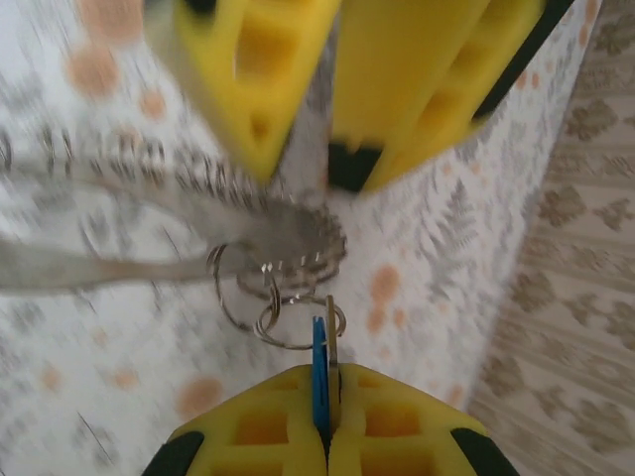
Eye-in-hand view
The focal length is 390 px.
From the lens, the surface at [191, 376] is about 0.32 m away.
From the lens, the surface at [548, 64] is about 0.54 m away.
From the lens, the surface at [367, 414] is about 0.07 m away.
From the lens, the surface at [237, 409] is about 0.07 m away.
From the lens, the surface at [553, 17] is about 0.08 m away.
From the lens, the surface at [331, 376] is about 0.08 m away.
